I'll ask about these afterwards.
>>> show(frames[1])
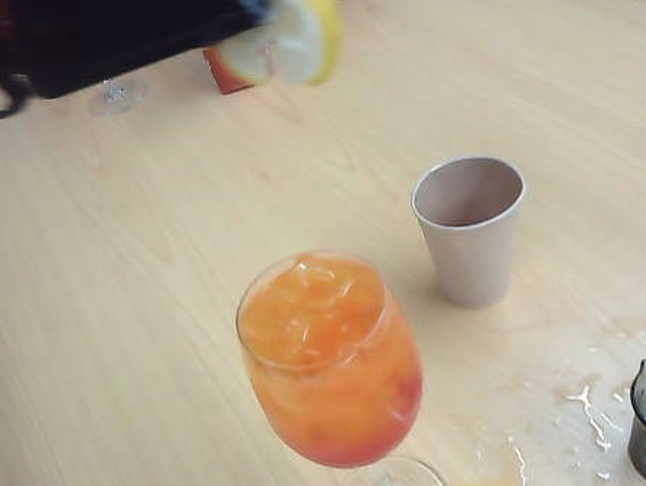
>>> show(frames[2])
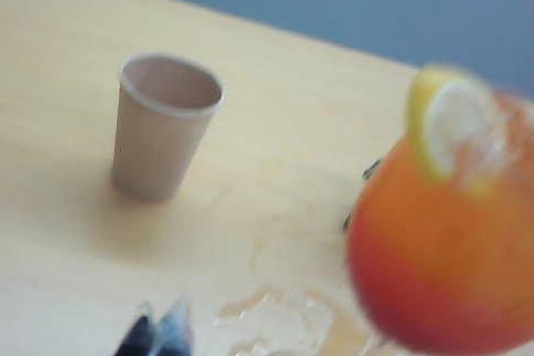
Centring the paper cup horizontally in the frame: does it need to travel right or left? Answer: right
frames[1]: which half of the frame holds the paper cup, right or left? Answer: right
